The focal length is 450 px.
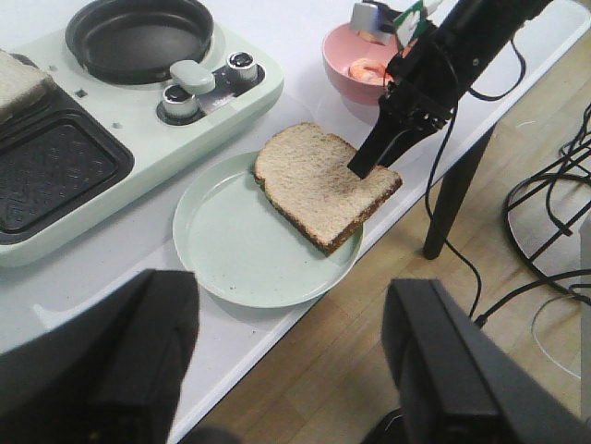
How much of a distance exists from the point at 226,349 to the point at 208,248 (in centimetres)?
10.0

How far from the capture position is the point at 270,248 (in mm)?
443

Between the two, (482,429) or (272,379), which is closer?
(482,429)

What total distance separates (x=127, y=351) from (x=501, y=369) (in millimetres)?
66

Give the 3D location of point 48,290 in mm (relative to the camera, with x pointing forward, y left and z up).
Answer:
(412, 223, -81)

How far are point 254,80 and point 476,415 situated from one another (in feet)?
1.56

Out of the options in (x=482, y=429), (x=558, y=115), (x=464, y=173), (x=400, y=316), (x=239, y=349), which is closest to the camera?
(x=482, y=429)

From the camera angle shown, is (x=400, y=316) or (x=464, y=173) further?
(x=464, y=173)

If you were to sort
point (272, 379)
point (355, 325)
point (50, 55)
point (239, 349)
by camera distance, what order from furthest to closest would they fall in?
point (355, 325) > point (272, 379) > point (50, 55) > point (239, 349)

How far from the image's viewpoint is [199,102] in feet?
1.58

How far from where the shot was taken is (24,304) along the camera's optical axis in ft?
1.32

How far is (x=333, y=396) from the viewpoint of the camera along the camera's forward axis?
3.621 feet

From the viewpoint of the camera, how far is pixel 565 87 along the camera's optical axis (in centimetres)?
183.6

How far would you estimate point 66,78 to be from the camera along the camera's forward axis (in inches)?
19.62

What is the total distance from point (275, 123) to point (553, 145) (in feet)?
4.73

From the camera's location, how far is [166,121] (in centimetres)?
46.1

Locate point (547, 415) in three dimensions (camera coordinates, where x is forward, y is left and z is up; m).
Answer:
(0.069, -0.038, -0.032)

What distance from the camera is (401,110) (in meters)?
0.39

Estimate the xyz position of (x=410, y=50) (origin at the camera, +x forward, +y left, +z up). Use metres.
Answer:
(0.393, -0.099, 0.130)

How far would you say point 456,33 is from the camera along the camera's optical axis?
14.59 inches

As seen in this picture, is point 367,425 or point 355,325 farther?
point 355,325

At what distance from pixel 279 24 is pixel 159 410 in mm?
674

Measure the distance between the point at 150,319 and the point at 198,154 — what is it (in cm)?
39.6
